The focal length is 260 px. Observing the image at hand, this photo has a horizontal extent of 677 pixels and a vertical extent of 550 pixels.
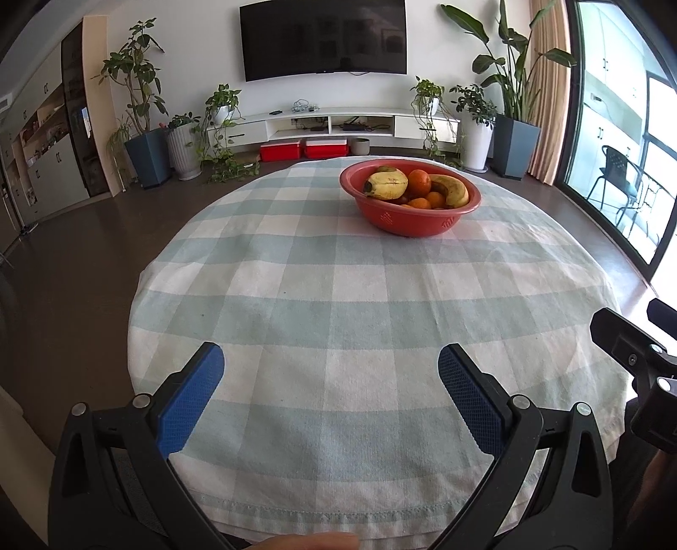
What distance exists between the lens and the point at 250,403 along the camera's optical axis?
0.558 feet

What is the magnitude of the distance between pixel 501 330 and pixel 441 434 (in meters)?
0.12

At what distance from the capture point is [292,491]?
0.12 meters

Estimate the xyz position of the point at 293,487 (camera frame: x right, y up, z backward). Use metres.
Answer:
(-0.023, -0.135, -0.120)

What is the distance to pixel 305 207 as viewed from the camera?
0.39 meters

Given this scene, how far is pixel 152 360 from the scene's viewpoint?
194 mm

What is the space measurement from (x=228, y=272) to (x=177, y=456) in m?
0.20

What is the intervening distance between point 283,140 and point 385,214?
202.8 centimetres

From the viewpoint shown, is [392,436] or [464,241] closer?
[392,436]

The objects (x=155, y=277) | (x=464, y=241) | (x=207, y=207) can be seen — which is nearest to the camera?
(x=155, y=277)

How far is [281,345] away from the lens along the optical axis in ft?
0.69

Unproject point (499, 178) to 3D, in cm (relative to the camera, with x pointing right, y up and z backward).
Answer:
(144.0, 79.4, -179.7)

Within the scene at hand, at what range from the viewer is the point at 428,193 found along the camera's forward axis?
0.35m

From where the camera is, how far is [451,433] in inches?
5.65

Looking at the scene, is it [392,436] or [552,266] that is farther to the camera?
[552,266]

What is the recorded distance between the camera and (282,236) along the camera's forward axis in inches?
13.04

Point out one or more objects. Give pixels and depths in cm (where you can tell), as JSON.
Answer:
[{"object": "low white cabinet", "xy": [338, 123], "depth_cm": 193.8}, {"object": "green-and-white checked cloth", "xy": [338, 305], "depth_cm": 24.4}, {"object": "TV", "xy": [323, 38]}, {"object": "red bowl", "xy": [405, 220], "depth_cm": 28.6}]

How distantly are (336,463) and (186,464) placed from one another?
10.6 centimetres
